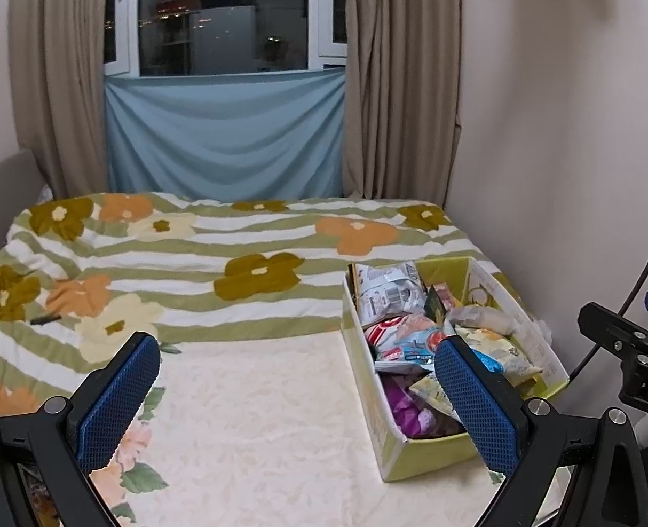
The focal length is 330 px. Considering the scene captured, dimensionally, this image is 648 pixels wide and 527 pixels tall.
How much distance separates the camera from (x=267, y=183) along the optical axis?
5.121ft

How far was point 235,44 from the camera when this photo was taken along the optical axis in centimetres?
125.9

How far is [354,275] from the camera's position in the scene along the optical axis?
51.1 centimetres

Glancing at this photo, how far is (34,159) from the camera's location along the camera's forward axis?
42.00 inches

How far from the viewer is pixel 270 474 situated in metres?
0.354

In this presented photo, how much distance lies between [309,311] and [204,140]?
1.028 meters

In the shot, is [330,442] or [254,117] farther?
[254,117]

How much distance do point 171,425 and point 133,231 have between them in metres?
0.950

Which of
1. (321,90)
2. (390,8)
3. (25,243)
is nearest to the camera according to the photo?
(25,243)

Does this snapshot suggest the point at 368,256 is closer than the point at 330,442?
No

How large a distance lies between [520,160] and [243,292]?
3.535 ft

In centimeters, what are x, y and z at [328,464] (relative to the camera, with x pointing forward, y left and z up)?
(37.2, -1.1, -26.4)

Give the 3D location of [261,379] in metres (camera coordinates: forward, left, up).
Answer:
(0.489, 0.095, -0.183)

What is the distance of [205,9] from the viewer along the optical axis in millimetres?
1140

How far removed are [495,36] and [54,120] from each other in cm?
191.5

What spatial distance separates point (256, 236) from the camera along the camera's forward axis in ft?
3.760

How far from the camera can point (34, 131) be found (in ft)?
3.294

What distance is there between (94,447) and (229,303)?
33.48 inches

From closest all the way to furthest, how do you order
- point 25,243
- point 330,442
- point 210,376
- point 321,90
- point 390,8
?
point 330,442 < point 210,376 < point 25,243 < point 390,8 < point 321,90

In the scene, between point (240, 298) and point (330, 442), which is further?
point (240, 298)

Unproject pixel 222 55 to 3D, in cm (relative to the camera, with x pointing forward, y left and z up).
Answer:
(127.7, 46.9, 98.7)

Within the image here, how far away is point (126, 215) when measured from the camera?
116.8 centimetres

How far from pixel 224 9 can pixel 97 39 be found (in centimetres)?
62.5
